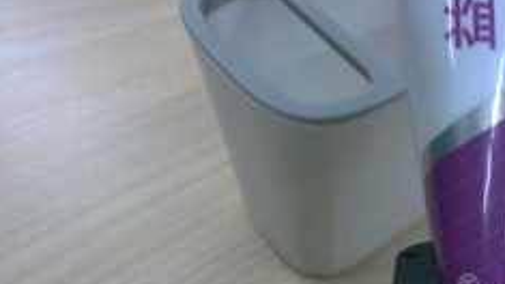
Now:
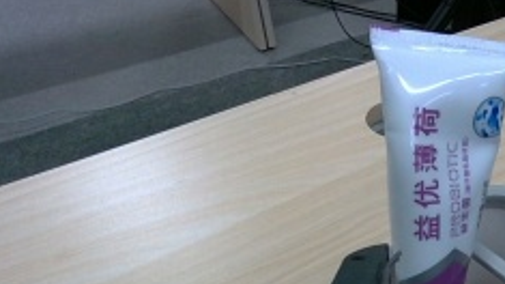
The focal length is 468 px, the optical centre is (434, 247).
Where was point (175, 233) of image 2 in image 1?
[120, 16]
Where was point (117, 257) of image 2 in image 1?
[58, 33]
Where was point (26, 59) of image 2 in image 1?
out of view
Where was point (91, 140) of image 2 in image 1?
out of view
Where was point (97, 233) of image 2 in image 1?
[29, 10]
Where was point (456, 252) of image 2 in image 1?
moved
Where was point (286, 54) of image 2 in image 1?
out of view
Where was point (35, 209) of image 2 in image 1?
out of view
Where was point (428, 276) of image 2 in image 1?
moved
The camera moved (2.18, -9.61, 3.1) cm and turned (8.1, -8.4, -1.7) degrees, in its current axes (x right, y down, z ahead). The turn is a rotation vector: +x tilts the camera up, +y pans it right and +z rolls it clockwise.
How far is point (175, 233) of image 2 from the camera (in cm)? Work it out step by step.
Same point in image 1: (120, 16)
Lens distortion: small
Corrected for the turn = (120, 16) rotated by (-8.1, 8.4, 1.7) degrees = (230, 101)
Disparity in y = 101 - 233 = -132 px
Pixels from centre = 101 - 247 = -146 px
Depth = (focal length × move down - pixels from centre × move ahead) / disparity = (468 × (-9.61) - (-146) × 3.1) / (-132) = (-4497.48 - (-452.6)) / (-132) = -4044.88 / (-132) = 30.6 cm
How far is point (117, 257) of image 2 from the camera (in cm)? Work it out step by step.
Same point in image 1: (58, 33)
Lens distortion: small
Corrected for the turn = (58, 33) rotated by (-8.1, 8.4, 1.7) degrees = (179, 116)
Disparity in y = 116 - 257 = -141 px
Pixels from centre = 116 - 247 = -131 px
Depth = (focal length × move down - pixels from centre × move ahead) / disparity = (468 × (-9.61) - (-131) × 3.1) / (-141) = (-4497.48 - (-406.1)) / (-141) = -4091.38 / (-141) = 29.0 cm
